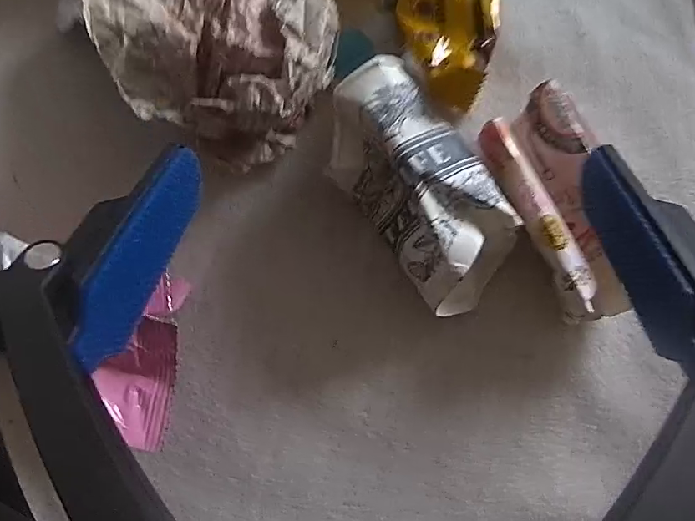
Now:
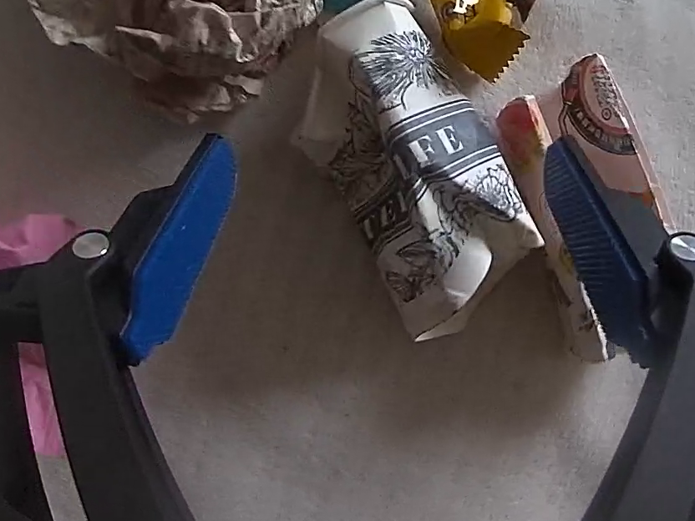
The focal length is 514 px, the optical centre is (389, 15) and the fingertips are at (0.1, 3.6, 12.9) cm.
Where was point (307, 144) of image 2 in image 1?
[336, 173]
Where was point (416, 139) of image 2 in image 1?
[413, 156]
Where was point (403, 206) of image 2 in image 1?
[412, 210]
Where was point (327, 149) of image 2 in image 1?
[351, 177]
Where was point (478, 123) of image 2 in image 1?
[460, 141]
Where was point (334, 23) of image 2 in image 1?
[344, 84]
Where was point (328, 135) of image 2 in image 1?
[350, 165]
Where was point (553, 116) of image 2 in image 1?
[523, 132]
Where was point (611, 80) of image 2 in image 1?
[563, 98]
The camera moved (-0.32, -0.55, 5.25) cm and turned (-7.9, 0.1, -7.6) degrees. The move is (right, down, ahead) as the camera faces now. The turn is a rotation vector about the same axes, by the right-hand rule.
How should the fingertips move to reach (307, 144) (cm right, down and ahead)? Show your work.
Same point in image 1: (336, 173)
Lens distortion: too large to triangulate
Estimated depth ~ 14.4 cm
Right of the camera = (x - centre x) * depth / focal length = (307 - 389) * 14.4 / 514 = -2.3 cm
Down from the camera = (y - centre y) * depth / focal length = (144 - 15) * 14.4 / 514 = 3.6 cm
From the fingertips = (right, down, depth) - fingertips = (-2.3, 3.6, 14.4) - (0.1, 3.6, 12.9) = (-2.4, 0.0, 1.5) cm
Between the fingers? maybe
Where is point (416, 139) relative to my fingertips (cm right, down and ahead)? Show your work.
Same point in image 1: (413, 156)
Lens distortion: small
Without the rotation = (413, 156) rotated by (7.9, -0.1, 7.6) degrees = (398, 84)
Parallax in y = 84 - 139 = -55 px
Pixels from centre = 84 - 15 = 69 px
Depth = (focal length * move down - pixels from centre * move ahead) / parallax = (514 * (-0.55) - 69 * 5.25) / (-55) = (-282.7 - 362.25) / (-55) = -644.95 / (-55) = 11.7 cm
Right of the camera = (x - centre x) * depth / focal length = (416 - 389) * 11.7 / 514 = 0.6 cm
Down from the camera = (y - centre y) * depth / focal length = (139 - 15) * 11.7 / 514 = 2.8 cm
From the fingertips = (right, down, depth) - fingertips = (0.6, 2.8, 11.7) - (0.1, 3.6, 12.9) = (0.5, -0.8, -1.2) cm
Between the fingers? maybe
